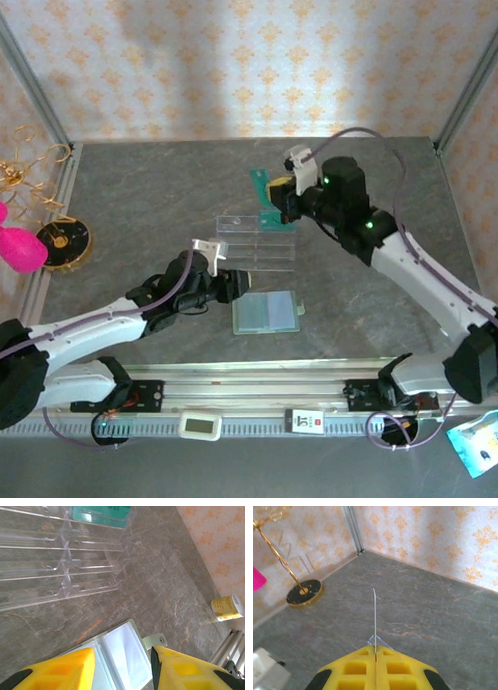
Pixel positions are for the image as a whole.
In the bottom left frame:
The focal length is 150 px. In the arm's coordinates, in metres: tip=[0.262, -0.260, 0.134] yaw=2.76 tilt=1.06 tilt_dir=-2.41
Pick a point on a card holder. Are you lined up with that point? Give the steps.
Card holder: pixel (119, 646)
Where the gripper would land, going straight down: (62, 661)
Gap right in the picture: about 0.076 m
Gap up in the picture: about 0.023 m
Picture right, in the arm's axes = (cos(yaw), sin(yaw)) = (cos(2.76), sin(2.76)) = (-0.928, 0.372)
Picture up, in the arm's axes = (-sin(yaw), cos(yaw)) = (-0.372, -0.928)
Move = gap right * picture right + gap up * picture up = 0.076 * (-0.928, 0.372) + 0.023 * (-0.372, -0.928) = (-0.079, 0.007) m
Target = tip + move = (0.262, -0.260) + (-0.079, 0.007) = (0.183, -0.253) m
Distance to move = sqrt((-0.079)^2 + 0.007^2) = 0.079 m
Lined up (within 0.02 m)? 0.079 >= 0.02, so no
